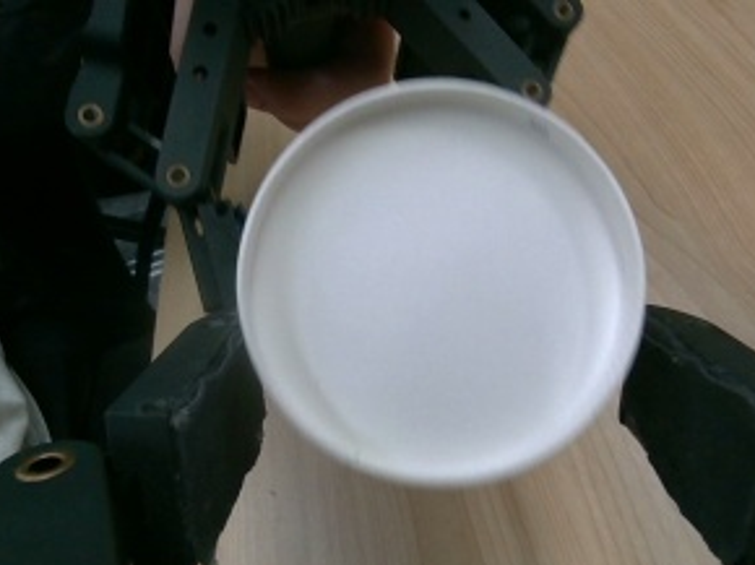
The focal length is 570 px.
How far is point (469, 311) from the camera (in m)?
0.079
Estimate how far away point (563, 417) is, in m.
0.078
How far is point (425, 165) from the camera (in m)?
0.078
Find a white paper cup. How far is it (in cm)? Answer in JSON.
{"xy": [441, 259], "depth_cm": 8.4}
